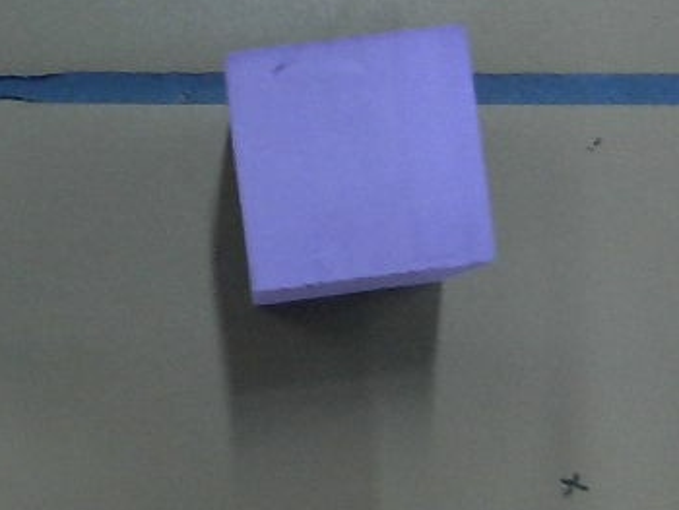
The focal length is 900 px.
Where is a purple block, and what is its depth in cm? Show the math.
Pixel: (357, 130)
Edge pixels: (239, 179), (482, 148)
Apparent size = sqrt((482 - 239)**2 + (179 - 148)**2) = 245 px
Physical size ~ 6.0 cm
Distance from the camera = focal length * physical size / apparent size = 900 * 6.0 / 245 = 22.0 cm
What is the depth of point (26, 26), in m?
0.28
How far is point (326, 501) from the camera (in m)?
0.28
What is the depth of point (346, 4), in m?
0.28
